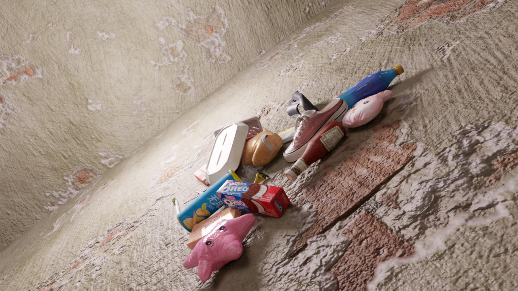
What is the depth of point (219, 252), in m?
0.821
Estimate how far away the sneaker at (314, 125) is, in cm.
108.0
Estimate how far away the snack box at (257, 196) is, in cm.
95.3
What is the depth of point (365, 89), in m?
1.078
